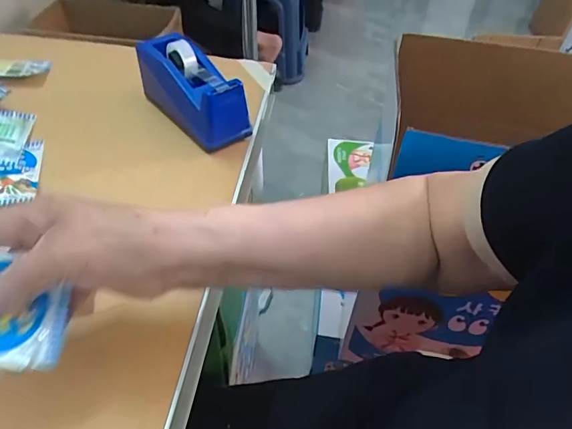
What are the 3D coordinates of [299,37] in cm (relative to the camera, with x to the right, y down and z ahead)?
(5.2, -70.3, 173.5)

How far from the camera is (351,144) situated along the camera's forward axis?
3.790ft

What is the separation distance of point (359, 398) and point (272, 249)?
0.241 m

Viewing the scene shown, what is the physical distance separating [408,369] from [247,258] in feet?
0.884

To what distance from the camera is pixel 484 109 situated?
631mm

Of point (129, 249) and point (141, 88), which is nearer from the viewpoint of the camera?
point (129, 249)

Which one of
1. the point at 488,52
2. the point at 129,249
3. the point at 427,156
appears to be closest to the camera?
the point at 129,249

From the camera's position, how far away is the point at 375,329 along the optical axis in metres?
0.665

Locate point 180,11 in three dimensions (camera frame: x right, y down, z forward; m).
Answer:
(-0.327, -0.631, 1.354)

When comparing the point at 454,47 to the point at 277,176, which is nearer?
the point at 454,47

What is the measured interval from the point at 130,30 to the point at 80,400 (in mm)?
1449

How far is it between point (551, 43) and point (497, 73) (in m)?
0.894

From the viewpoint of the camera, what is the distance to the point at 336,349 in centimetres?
79.0

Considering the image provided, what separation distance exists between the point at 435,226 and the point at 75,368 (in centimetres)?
29.0

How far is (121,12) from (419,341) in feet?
4.490

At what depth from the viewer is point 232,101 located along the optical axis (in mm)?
451

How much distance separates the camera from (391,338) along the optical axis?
67.1cm

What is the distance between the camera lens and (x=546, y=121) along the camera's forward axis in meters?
0.629

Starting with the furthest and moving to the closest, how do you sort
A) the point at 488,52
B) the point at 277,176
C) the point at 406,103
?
the point at 277,176 > the point at 406,103 > the point at 488,52

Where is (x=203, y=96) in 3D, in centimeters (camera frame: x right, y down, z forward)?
(-8.3, -11.8, 43.8)

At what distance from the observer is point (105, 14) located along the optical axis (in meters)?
1.477

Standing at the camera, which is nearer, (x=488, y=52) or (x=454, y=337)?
(x=488, y=52)

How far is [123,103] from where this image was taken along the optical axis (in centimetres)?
55.5
